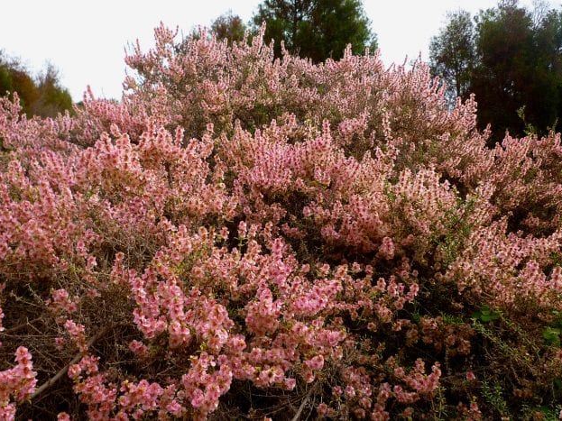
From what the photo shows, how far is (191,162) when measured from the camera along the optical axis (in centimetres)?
271

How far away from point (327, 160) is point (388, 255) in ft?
2.90

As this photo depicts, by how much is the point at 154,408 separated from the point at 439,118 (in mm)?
4423

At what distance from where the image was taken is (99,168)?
2.27 metres

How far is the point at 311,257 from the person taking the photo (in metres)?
2.92

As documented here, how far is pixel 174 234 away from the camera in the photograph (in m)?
1.99

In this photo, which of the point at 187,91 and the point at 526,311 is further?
the point at 187,91

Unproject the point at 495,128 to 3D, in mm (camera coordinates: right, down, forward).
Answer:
(6373, -2440, 12273)

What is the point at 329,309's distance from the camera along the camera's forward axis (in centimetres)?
221

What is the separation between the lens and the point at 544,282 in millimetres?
2402

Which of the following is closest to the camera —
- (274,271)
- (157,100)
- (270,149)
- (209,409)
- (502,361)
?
(209,409)

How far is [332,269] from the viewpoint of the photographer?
10.1 feet

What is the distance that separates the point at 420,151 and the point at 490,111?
972cm

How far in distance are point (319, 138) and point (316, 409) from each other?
1.88m

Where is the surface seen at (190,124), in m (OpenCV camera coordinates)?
(-1.13, -1.07, 5.05)

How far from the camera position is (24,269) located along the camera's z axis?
224cm

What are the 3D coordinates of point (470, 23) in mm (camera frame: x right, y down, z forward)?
(7468, -7373, 16277)

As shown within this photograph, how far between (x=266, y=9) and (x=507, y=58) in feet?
27.4

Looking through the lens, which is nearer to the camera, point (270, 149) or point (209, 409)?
point (209, 409)

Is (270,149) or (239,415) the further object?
(270,149)

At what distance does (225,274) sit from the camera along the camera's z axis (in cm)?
201

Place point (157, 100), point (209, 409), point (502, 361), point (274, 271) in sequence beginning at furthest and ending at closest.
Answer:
point (157, 100)
point (502, 361)
point (274, 271)
point (209, 409)

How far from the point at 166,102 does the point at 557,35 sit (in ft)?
50.3
